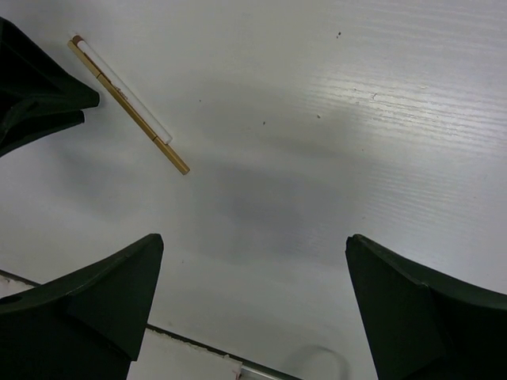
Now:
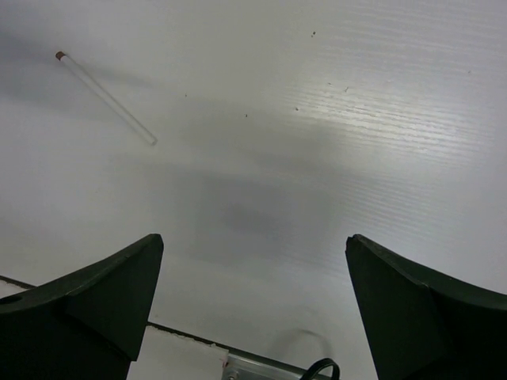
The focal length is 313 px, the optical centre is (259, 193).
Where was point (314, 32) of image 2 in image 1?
[339, 33]
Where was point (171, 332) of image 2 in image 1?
[184, 340]
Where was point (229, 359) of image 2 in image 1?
[242, 371]
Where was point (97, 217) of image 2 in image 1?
[111, 223]
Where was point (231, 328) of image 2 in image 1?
[245, 341]
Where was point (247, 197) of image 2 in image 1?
[264, 208]
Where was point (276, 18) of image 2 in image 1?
[299, 17]
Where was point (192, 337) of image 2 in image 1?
[206, 347]
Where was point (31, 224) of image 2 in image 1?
[46, 227]
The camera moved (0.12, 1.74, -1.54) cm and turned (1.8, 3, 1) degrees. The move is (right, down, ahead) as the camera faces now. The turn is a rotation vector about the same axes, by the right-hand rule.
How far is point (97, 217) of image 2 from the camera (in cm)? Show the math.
In image 1: (111, 223)
Lens distortion: small
With the camera's turn undone = (111, 223) rotated by (-1.8, -3, -1) degrees = (90, 237)
Disparity in y = 237 - 217 = 20 px
Pixels from centre = 237 - 193 = 44 px
Depth = (focal length · move down - pixels from centre · move ahead) / disparity = (313 · 1.74 - 44 · (-1.54)) / 20 = (544.62 - (-67.76)) / 20 = 612.38 / 20 = 30.6 cm
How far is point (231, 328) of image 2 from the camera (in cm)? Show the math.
In image 1: (245, 341)
Lens distortion: small
With the camera's turn undone = (245, 341) rotated by (-1.8, -3, -1) degrees = (231, 354)
Disparity in y = 354 - 328 = 26 px
Pixels from centre = 354 - 193 = 161 px
Depth = (focal length · move down - pixels from centre · move ahead) / disparity = (313 · 1.74 - 161 · (-1.54)) / 26 = (544.62 - (-247.94)) / 26 = 792.56 / 26 = 30.5 cm
